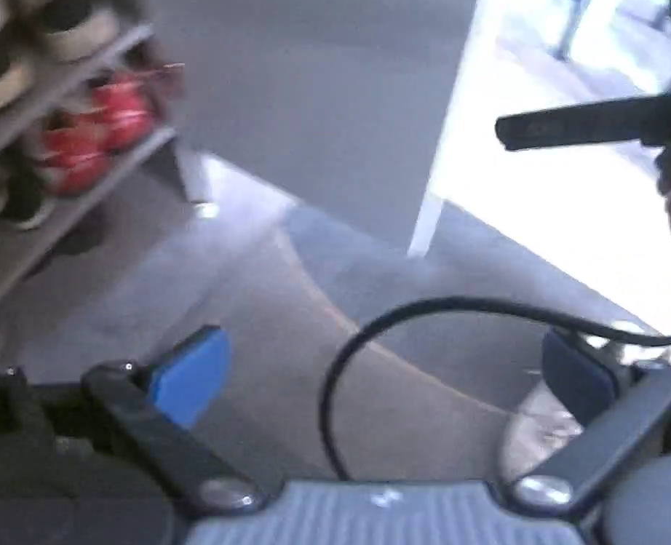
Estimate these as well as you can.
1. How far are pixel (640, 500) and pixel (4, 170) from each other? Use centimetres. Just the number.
70.1
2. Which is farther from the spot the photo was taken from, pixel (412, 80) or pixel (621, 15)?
pixel (621, 15)
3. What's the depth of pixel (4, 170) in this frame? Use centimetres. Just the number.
57.4
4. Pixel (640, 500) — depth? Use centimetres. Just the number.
5.4
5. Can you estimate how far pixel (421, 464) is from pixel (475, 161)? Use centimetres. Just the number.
55.1
